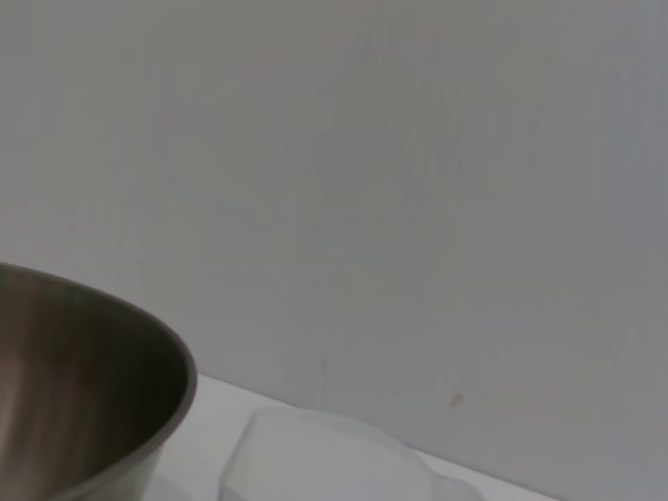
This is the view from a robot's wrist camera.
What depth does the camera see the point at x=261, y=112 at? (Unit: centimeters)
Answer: Roughly 38.9 cm.
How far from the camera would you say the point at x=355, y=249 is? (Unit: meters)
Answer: Roughly 0.387 m.
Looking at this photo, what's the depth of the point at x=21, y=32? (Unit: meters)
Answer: Roughly 0.433 m.
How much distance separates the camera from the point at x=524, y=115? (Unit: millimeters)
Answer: Roughly 342 mm.
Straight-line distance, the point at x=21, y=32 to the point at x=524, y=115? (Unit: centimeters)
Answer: Roughly 33.7 cm.
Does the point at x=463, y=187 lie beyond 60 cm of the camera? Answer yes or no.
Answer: No.
